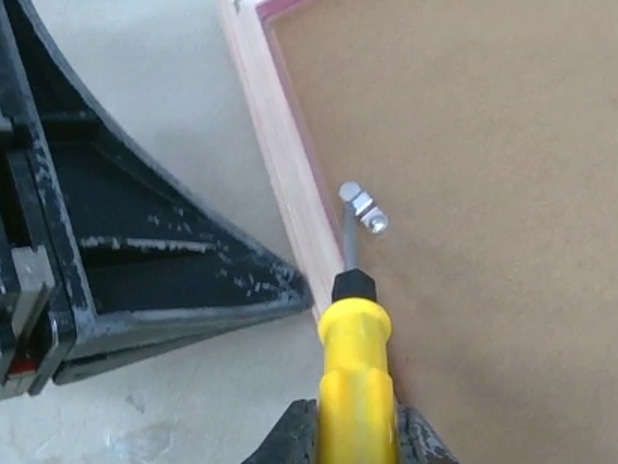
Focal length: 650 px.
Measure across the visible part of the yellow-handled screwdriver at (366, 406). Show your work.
Physical span ~ 1.6 cm
Opposite edges: (320, 406), (395, 406)
Span in the image = 395 - 320 = 75 px
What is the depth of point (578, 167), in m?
0.224
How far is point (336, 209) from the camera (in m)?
0.234
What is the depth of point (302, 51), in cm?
26.3
